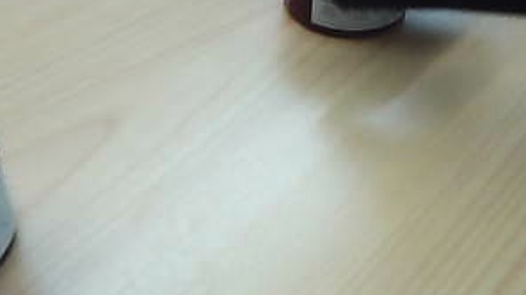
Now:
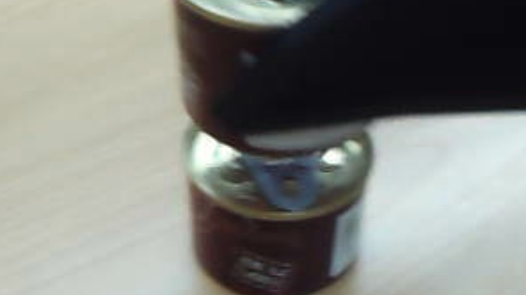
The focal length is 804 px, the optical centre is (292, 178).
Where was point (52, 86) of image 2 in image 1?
out of view
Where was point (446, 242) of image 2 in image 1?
[112, 217]
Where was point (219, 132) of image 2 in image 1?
moved
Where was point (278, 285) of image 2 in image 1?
out of view
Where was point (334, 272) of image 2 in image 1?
out of view
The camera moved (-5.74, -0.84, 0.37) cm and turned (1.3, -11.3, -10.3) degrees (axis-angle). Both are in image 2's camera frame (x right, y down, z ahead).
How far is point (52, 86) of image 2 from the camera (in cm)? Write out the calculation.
In image 1: out of view, so can't triangulate
Estimated depth ≈ 31.1 cm
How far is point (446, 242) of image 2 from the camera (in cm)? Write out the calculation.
In image 1: (112, 217)
Lens distortion: small
With the camera's turn undone = (112, 217) rotated by (-1.3, 11.3, 10.3) degrees = (267, 216)
Parallax in x = 267 - 446 = -179 px
Pixels from centre = 267 - 292 = -25 px
Depth = (focal length · move right - pixels from centre · move ahead) / parallax = (804 · (-5.74) - (-25) · 0.37) / (-179) = (-4614.96 - (-9.25)) / (-179) = -4605.71 / (-179) = 25.7 cm
